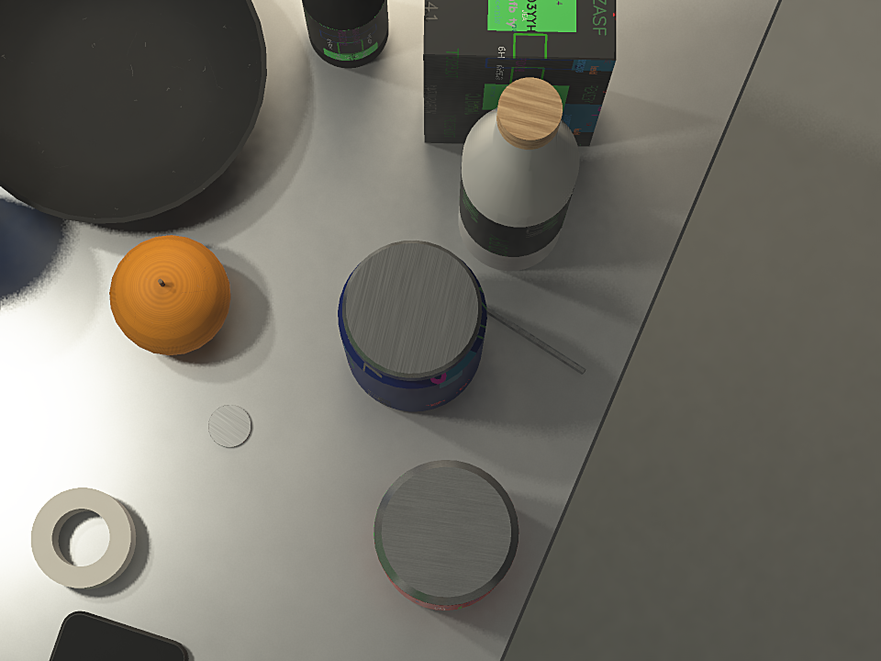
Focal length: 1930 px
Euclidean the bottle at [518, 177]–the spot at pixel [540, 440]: 20.5 cm
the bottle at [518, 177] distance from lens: 94.9 cm
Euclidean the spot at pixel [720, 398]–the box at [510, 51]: 98.3 cm
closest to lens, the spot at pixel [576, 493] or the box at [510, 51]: the box at [510, 51]
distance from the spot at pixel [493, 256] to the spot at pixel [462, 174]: 10.2 cm
